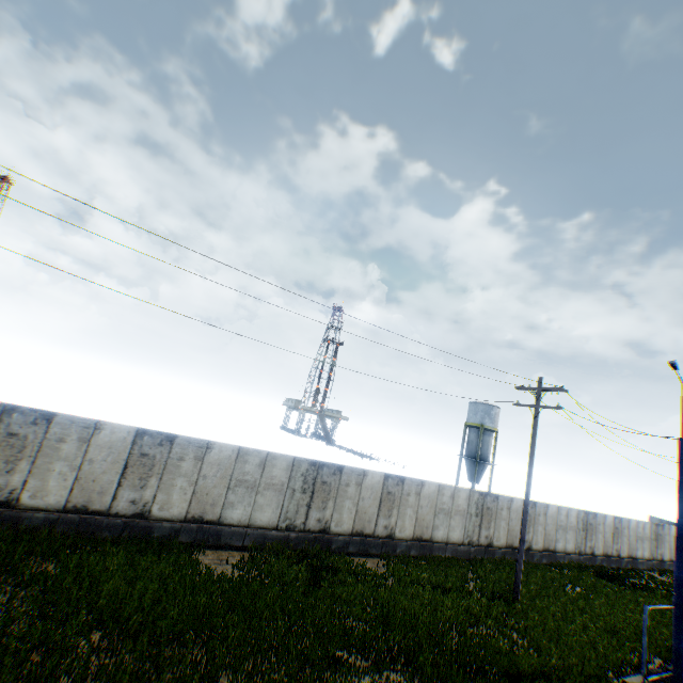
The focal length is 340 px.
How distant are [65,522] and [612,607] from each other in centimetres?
2307

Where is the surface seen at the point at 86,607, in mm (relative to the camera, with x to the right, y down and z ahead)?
(-5945, 6219, 7977)

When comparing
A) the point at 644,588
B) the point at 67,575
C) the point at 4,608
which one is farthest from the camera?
the point at 644,588

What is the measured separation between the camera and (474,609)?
41.2 ft

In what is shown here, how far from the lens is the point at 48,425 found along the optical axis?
11.0 meters

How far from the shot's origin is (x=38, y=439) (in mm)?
10812

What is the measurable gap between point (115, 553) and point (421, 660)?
9.06m

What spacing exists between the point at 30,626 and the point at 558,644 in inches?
603

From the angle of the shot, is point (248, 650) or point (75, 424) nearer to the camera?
point (248, 650)

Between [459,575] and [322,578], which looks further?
[459,575]

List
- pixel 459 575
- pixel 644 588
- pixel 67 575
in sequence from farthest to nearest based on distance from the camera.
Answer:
pixel 644 588
pixel 459 575
pixel 67 575

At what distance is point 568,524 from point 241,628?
24100mm

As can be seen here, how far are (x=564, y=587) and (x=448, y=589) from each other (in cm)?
840

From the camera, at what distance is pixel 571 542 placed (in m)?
23.4

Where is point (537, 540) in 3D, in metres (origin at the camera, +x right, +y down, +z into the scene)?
(12.48, 12.69, 21.77)

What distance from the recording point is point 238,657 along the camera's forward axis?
747cm

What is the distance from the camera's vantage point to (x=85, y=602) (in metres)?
7.94

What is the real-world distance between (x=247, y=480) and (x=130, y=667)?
7.02m

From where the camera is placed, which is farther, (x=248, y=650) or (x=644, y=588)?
(x=644, y=588)

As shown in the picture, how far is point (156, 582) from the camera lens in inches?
370

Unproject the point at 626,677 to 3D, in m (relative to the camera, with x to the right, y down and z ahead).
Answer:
(9.01, 10.60, 10.78)

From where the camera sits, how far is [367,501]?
16.2 m

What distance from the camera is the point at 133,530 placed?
462 inches
